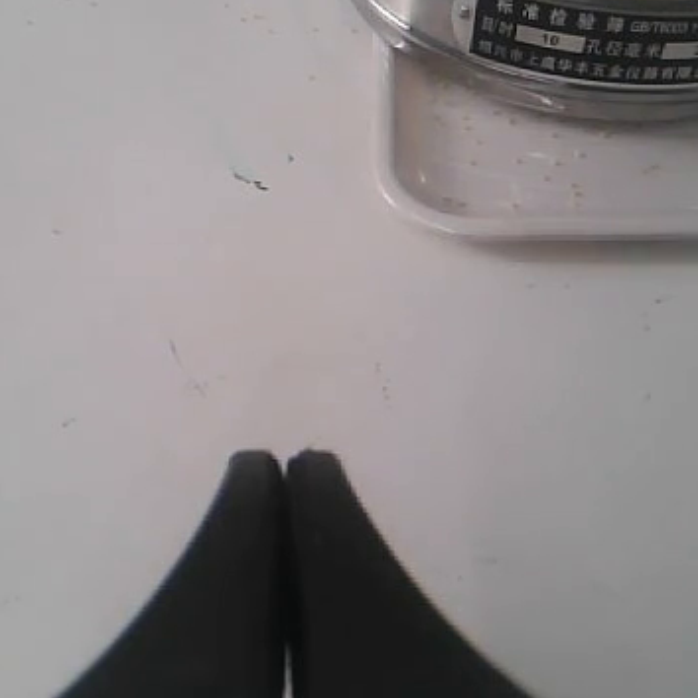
Query: State the lateral offset of the white tray seen at (529,188) with respect to the gripper tips. (Unit: inches)
Result: 3 inches right.
Query: What is the forward (approach-axis) distance from the jaw tips to the white tray seen at (529,188) in inches?
Result: ~8 inches.
